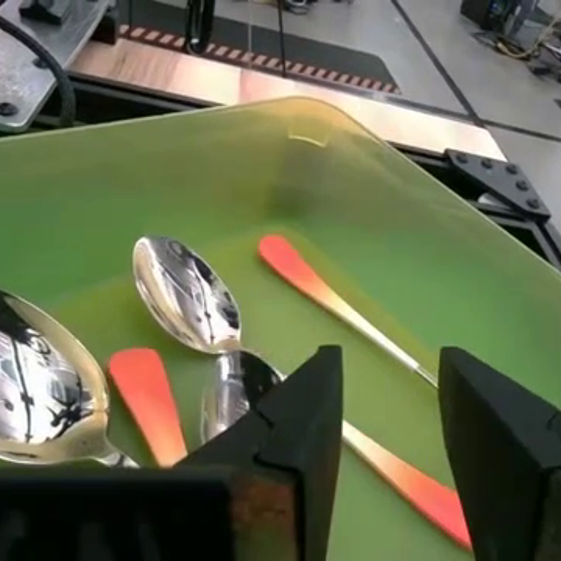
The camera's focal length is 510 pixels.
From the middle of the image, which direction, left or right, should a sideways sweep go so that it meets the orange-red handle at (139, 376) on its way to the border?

Left.

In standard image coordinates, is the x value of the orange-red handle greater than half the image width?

No.

